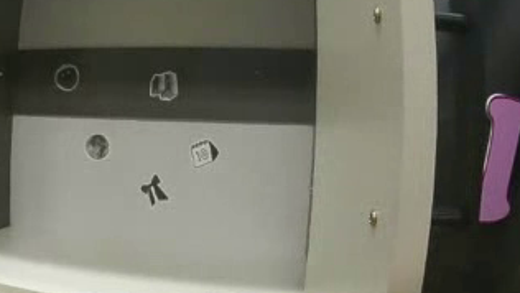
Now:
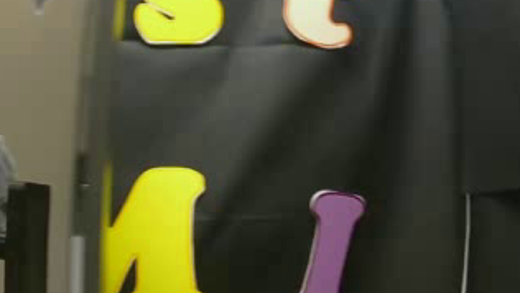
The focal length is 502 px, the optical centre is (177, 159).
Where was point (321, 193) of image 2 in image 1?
[494, 96]
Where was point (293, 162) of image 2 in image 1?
[470, 67]
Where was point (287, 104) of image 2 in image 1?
[461, 14]
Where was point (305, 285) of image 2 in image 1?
[484, 186]
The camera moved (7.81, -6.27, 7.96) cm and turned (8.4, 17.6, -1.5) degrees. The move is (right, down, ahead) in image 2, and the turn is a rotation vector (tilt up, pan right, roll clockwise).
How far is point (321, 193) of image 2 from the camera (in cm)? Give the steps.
Same point in image 1: (494, 96)
Lens distortion: too large to triangulate
Estimated depth ≈ 84.7 cm
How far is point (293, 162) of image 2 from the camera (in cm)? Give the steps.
Same point in image 1: (470, 67)
Lens distortion: too large to triangulate
Estimated depth ≈ 84.5 cm
